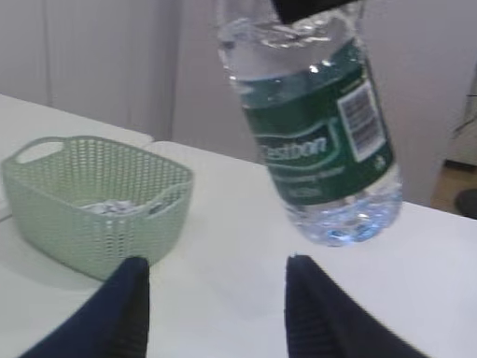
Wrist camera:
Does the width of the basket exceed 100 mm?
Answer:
Yep.
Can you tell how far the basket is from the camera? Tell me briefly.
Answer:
The camera is separated from the basket by 633 mm.
